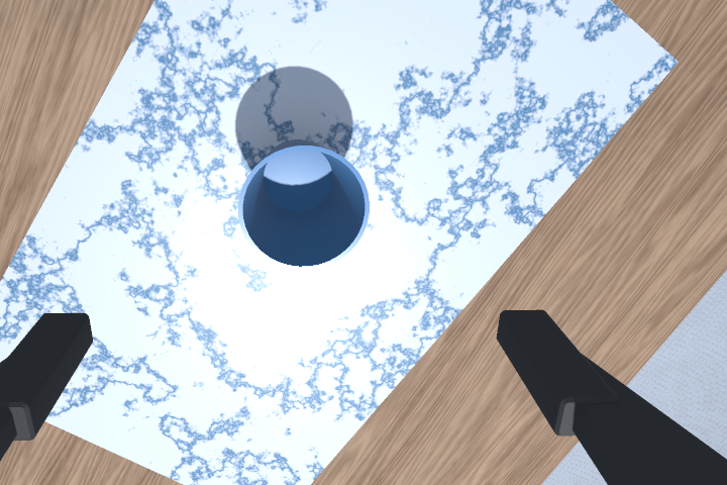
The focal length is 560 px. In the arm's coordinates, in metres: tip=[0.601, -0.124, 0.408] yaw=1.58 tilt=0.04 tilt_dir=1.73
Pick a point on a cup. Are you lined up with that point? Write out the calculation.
Cup: at (303, 206)
Where the gripper would land: (274, 96)
Offset right in the image ≈ 0.021 m
Offset up in the image ≈ -0.084 m
Image right, in the arm's axes = (cos(yaw), sin(yaw)) = (cos(1.58), sin(1.58)) = (-0.009, 1.000)
Image up, in the arm's axes = (-sin(yaw), cos(yaw)) = (-1.000, -0.009)
Move = offset right × image right + offset up × image up = 0.021 × (-0.009, 1.000) + (-0.084) × (-1.000, -0.009) = (0.084, 0.022) m
New position = tip + move = (0.601, -0.124) + (0.084, 0.022) = (0.685, -0.102) m
Length of the move = √(0.084² + 0.022²) = 0.087 m
Lined up (within 0.02 m)? 0.087 ≥ 0.02, so no
